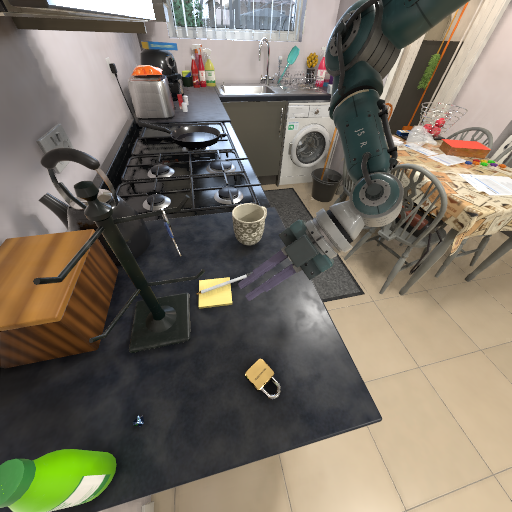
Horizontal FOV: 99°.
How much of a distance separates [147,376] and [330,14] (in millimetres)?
3221

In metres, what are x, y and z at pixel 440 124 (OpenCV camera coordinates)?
(1.455, -1.037, 1.727)

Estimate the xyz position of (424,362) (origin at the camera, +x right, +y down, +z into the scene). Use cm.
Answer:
(99.1, 62.7, 128.8)

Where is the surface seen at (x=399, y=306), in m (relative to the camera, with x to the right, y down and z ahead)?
(1.014, 0.357, 1.548)

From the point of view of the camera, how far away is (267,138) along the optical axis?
7.325 ft

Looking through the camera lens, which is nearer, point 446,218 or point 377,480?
point 377,480

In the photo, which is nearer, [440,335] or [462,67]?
[440,335]

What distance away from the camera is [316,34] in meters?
2.204

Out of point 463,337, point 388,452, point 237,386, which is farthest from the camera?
point 463,337

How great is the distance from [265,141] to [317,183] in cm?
69.4

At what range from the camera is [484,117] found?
6.162 feet

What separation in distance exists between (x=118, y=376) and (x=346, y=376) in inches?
15.67

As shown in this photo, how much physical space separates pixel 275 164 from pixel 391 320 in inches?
74.33

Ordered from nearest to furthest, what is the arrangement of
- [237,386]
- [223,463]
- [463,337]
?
[223,463] < [237,386] < [463,337]

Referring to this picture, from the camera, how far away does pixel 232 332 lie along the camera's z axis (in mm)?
438

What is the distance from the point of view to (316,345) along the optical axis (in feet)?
1.394

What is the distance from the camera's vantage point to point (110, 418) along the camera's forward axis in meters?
0.337

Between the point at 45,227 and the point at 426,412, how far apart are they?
173.8cm

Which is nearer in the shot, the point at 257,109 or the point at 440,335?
the point at 440,335

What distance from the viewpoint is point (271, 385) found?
1.231 ft

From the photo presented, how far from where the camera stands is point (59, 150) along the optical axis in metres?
0.412

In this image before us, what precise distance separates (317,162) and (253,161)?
0.745 metres

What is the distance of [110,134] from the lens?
1022 mm
